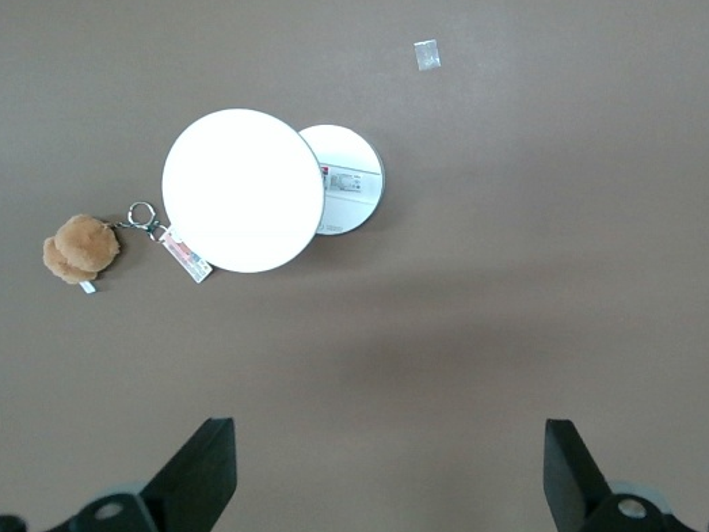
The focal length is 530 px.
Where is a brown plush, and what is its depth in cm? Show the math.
Pixel: (84, 246)
Edge pixels: (54, 273), (108, 225)
Apparent span = √((108 - 54)² + (273 - 225)²) = 72 px
Actual span ≈ 7.7 cm
Distance from the camera = focal length × actual span / apparent span = 530 × 7.7 / 72 = 56.7 cm
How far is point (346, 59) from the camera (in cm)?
57.5
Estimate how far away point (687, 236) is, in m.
0.603
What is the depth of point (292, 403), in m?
0.634
